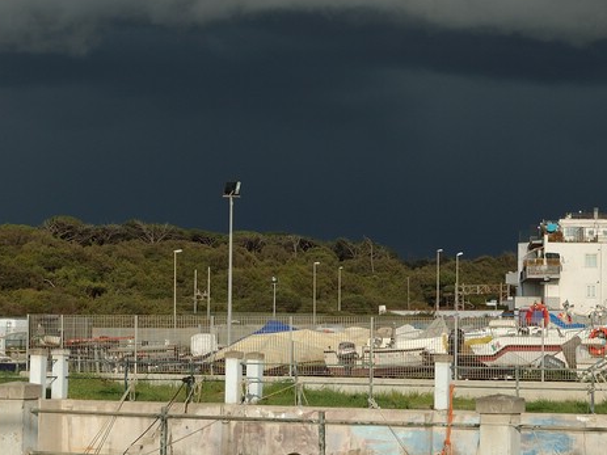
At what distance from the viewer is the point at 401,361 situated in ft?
130

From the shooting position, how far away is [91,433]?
101 feet

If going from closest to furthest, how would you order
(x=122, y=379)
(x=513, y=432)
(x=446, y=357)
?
(x=513, y=432), (x=446, y=357), (x=122, y=379)

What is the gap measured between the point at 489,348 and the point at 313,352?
6.06m

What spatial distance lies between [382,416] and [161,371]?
13.5 meters

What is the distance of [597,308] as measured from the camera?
60949 mm

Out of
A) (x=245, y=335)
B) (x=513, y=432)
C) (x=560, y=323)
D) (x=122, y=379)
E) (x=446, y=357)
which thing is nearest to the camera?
(x=513, y=432)

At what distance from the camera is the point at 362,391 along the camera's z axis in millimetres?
34611

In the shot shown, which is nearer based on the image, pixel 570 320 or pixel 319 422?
pixel 319 422

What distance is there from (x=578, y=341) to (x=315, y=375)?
34.0 feet

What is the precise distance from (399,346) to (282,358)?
15.0ft

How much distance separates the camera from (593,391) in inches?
1131

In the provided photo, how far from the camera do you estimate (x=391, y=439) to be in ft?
92.8

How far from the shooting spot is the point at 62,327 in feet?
129

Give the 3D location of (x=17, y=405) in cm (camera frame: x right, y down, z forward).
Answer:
(-387, 242, 1678)

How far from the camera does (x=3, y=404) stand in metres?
16.9

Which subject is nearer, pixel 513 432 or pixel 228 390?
pixel 513 432

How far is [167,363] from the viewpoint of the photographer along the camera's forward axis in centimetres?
3955

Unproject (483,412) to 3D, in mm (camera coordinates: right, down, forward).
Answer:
(2181, 2247, 14734)

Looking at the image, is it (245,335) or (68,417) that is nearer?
(68,417)

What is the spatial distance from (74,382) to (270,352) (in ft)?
21.8

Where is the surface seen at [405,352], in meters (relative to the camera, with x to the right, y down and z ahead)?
(3.47, 4.23, 41.34)

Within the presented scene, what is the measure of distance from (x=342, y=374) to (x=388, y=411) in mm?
8387
